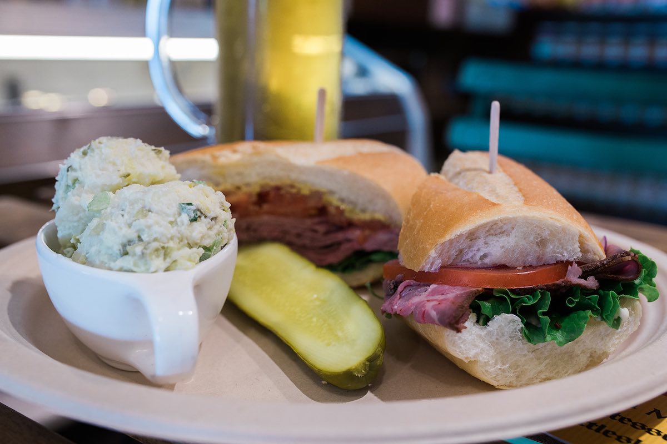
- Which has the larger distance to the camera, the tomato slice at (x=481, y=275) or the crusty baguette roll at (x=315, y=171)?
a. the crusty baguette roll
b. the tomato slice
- a. the crusty baguette roll
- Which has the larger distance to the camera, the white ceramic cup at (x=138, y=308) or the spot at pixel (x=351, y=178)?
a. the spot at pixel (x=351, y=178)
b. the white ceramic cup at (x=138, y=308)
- a. the spot at pixel (x=351, y=178)
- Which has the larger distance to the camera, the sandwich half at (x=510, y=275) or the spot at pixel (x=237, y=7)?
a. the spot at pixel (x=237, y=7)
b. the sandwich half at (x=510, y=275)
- a. the spot at pixel (x=237, y=7)
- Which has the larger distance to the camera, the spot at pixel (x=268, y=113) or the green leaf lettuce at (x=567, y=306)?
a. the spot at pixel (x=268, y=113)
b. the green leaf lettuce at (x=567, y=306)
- a. the spot at pixel (x=268, y=113)
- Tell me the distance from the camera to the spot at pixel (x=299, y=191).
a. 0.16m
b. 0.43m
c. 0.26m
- b. 0.43m
